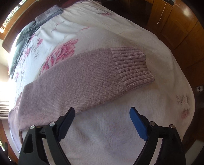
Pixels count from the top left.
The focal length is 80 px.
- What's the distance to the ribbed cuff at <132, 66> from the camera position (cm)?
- The distance from the camera to the ribbed cuff at <132, 66> is 13.4 centimeters.
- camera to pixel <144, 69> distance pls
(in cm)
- Pixel <144, 69> sits 13.5 centimeters from the camera.
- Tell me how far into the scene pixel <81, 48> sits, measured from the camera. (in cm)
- Pixel <81, 48> appears at a camera distance of 14.7 centimeters.
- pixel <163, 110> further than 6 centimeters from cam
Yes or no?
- yes
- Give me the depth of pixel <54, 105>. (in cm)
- Pixel <54, 105> is at a depth of 14.0 centimeters.
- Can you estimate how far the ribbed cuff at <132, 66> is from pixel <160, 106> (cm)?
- Going straight from pixel <160, 106> to the ribbed cuff at <132, 66> covers 10.6 centimeters.
